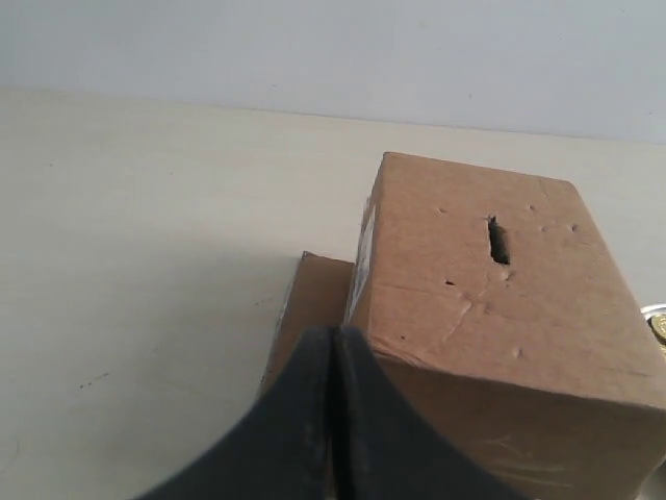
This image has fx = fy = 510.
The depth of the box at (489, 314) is 23.8 centimetres.
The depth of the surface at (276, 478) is 6.1 centimetres.
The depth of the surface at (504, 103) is 66.5 centimetres.
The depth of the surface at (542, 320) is 23.9 centimetres.
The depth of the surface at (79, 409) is 29.4 centimetres.
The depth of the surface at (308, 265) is 41.5 centimetres.
